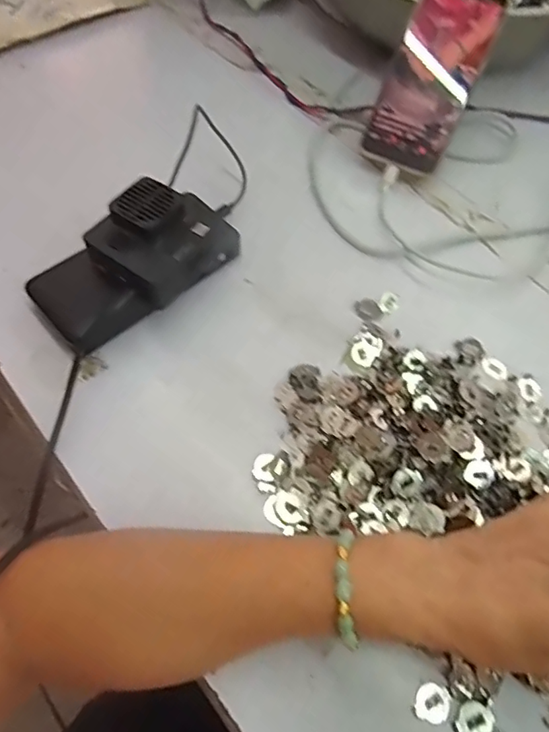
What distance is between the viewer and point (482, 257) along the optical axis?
435 mm

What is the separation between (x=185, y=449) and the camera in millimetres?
350

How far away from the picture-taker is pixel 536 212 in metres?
0.46

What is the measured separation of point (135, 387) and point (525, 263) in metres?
0.33

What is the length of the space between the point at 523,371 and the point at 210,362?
23.2 cm

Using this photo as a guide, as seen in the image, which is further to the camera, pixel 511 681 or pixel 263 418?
pixel 263 418

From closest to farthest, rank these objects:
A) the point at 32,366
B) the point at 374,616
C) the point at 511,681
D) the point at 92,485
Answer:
the point at 374,616 → the point at 511,681 → the point at 92,485 → the point at 32,366

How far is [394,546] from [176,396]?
0.18 metres

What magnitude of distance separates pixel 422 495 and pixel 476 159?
0.34m

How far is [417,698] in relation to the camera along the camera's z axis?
284 mm

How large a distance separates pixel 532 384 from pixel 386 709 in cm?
23.4

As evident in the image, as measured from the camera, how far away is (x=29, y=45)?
0.57m

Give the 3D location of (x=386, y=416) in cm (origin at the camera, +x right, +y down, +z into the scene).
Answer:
(7.7, 3.5, 35.6)

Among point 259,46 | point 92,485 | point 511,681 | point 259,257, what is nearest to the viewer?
point 511,681

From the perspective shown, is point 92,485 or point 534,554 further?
point 92,485

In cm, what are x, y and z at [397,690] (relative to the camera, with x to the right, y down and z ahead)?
(6.6, 17.5, 28.6)

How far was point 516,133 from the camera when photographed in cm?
50.2

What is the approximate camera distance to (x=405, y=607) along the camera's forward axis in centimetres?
24.4

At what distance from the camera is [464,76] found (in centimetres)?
45.0

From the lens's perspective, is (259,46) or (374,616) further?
(259,46)

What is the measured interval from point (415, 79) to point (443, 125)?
0.05 m

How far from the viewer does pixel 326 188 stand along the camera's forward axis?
18.58 inches

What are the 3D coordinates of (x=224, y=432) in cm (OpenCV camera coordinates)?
(-3.4, 4.5, 35.5)
